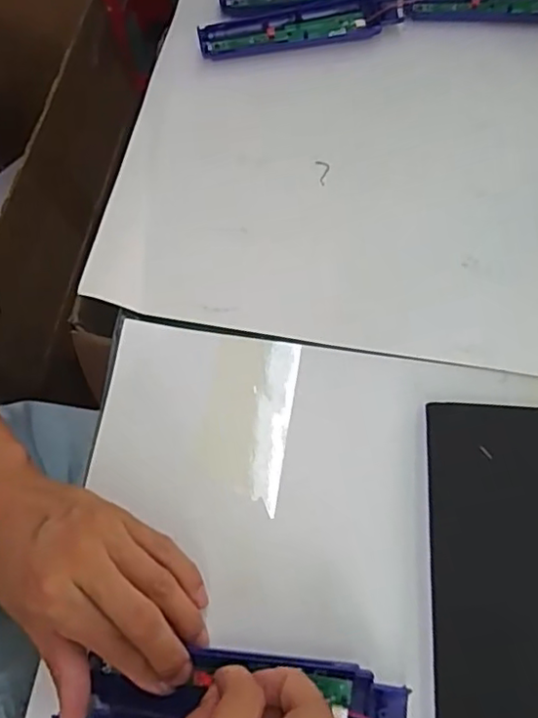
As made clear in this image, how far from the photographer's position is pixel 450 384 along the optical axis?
39.9cm

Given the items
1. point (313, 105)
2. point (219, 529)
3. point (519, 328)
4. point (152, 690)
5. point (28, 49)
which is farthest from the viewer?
point (28, 49)

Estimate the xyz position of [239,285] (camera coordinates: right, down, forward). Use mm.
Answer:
(-21, -53, 422)

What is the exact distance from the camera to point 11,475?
0.360 metres

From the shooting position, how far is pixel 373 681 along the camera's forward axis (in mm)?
334

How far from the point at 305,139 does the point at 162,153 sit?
113mm

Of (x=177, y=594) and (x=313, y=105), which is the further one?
(x=313, y=105)

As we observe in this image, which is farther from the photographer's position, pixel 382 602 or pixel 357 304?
pixel 357 304

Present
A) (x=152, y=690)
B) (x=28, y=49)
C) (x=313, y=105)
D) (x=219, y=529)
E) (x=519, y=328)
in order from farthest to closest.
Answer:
1. (x=28, y=49)
2. (x=313, y=105)
3. (x=519, y=328)
4. (x=219, y=529)
5. (x=152, y=690)

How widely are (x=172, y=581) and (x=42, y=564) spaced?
0.070 meters

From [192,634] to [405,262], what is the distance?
0.918 ft

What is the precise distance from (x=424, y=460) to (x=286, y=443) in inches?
3.49

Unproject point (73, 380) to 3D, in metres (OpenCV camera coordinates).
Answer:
(-0.283, 0.030, 0.878)

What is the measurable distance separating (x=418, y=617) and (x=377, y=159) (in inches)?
12.75

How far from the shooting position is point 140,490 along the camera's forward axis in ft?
1.256

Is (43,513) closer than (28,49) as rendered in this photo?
Yes

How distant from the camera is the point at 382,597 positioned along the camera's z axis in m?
0.358

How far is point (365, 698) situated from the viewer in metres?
0.333

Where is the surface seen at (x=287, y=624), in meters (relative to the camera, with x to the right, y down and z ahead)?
(0.011, 0.151, 0.355)

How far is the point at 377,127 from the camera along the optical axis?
1.524 feet

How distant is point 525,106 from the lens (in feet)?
1.519

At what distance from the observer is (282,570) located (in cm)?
36.6

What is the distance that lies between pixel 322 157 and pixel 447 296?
14.7 cm
